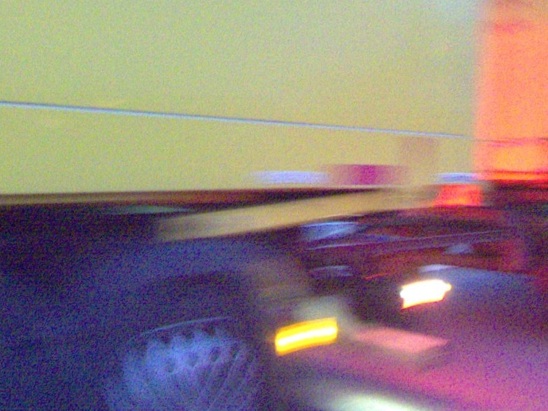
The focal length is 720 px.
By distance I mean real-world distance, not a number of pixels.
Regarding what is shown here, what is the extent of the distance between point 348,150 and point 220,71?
92 centimetres

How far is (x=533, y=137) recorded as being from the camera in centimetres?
630

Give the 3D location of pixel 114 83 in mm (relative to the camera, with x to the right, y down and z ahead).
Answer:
(-577, -426, 2545)

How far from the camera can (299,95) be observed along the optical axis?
130 inches

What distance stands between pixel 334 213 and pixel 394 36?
3.20ft

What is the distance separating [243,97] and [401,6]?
1.30 m

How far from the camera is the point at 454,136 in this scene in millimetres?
4430

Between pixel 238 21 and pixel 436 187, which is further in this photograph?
pixel 436 187

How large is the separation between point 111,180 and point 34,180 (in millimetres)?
331

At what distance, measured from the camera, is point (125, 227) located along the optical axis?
3.53m

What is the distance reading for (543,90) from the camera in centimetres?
626

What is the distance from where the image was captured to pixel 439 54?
4.25 metres

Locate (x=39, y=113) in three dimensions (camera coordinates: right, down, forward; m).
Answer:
(-0.78, -0.30, 2.31)

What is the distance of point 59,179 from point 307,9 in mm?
1519

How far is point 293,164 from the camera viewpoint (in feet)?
10.9

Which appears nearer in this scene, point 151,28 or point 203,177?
point 151,28

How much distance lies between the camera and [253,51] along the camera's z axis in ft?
10.2

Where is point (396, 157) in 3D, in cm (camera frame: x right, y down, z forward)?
(63, -25, 397)

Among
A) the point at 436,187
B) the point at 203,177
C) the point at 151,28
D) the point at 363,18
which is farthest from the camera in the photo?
the point at 436,187

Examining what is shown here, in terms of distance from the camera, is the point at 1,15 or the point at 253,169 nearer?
the point at 1,15

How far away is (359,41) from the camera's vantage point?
12.0ft

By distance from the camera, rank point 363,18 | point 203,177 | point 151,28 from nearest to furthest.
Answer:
point 151,28 < point 203,177 < point 363,18

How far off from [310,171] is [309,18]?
2.24ft
